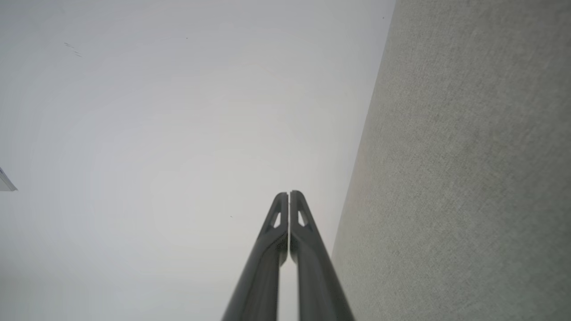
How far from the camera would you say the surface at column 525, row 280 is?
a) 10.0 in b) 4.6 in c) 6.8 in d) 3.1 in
b) 4.6 in
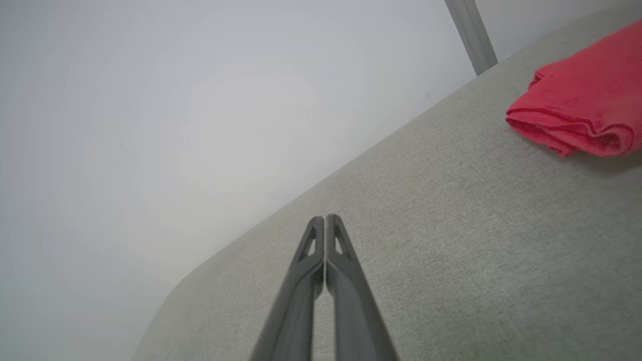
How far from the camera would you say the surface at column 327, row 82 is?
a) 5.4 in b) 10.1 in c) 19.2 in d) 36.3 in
c) 19.2 in
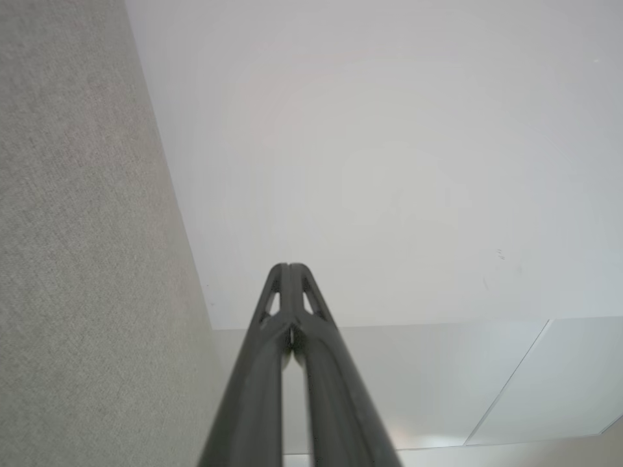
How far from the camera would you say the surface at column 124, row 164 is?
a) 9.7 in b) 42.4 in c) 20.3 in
a) 9.7 in
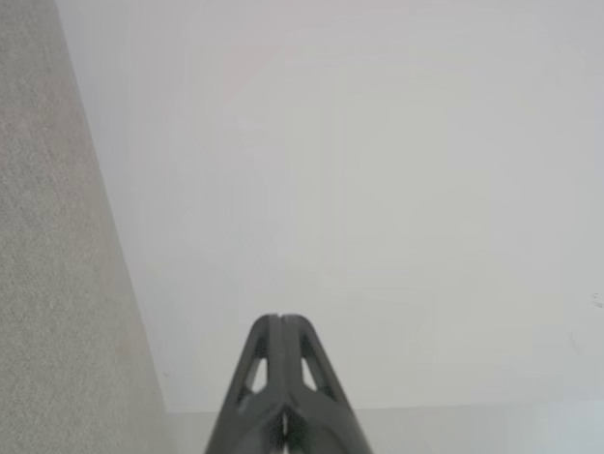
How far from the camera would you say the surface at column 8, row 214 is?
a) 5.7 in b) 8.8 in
b) 8.8 in
